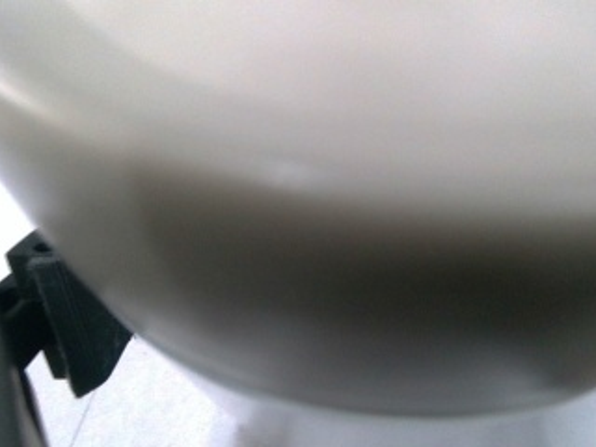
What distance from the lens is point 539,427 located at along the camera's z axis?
5.87 inches

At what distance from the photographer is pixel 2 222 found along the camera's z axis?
0.633ft

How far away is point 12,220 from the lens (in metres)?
0.19

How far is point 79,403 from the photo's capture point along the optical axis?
156 mm

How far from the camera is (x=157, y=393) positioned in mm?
158

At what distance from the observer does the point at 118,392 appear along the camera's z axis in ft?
0.52

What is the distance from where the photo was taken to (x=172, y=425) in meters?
0.15

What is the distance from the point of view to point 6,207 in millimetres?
198
